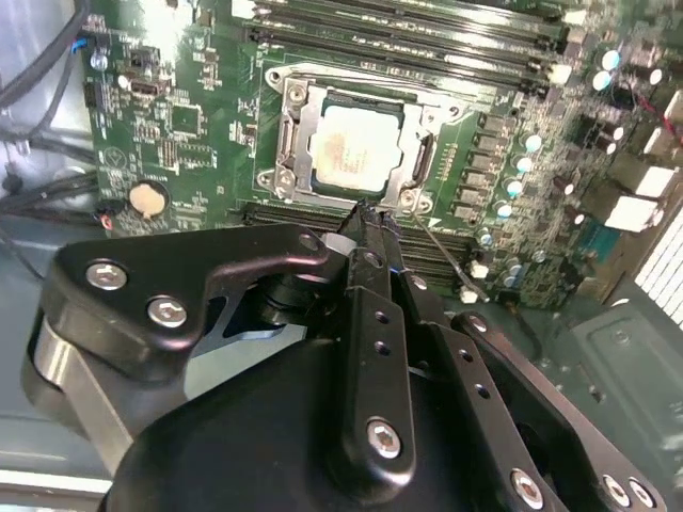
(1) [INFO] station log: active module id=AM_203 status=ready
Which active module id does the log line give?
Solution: AM_203
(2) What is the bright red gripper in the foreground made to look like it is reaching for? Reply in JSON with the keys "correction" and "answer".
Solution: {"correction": "The gripper is black, not bright red.", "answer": "It is reaching toward the processor socket area of the circuit board."}
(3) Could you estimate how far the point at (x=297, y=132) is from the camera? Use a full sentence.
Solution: The depth of the point at (x=297, y=132) is 22.2 cm.
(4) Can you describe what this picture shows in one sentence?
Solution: A black robotic gripper reaches toward a processor socket on a green circuit board inside a computer case.
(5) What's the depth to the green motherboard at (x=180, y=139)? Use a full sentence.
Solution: From the lens, the green motherboard at (x=180, y=139) is about 23.0 cm away.
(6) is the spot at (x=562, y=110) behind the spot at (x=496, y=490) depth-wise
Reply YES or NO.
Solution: YES
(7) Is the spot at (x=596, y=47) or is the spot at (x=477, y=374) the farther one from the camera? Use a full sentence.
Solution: From the camera's viewpoint, the farther of the spot at (x=596, y=47) and the spot at (x=477, y=374) is the spot at (x=596, y=47).
